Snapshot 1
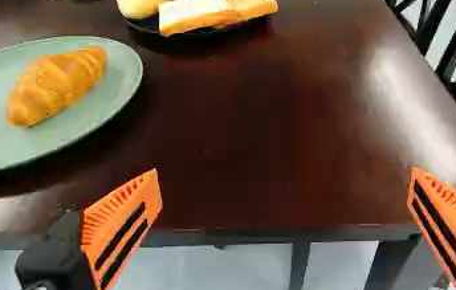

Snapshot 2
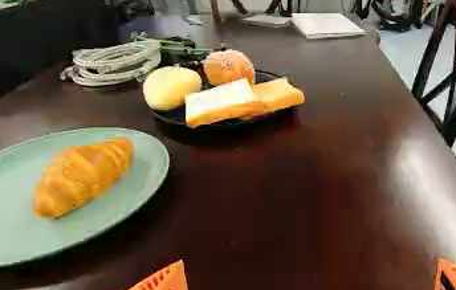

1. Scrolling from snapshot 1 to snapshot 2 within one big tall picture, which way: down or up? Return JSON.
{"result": "up"}
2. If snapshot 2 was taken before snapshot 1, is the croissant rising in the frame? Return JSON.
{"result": "yes"}
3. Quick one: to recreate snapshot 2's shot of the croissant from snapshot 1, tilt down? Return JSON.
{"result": "no"}
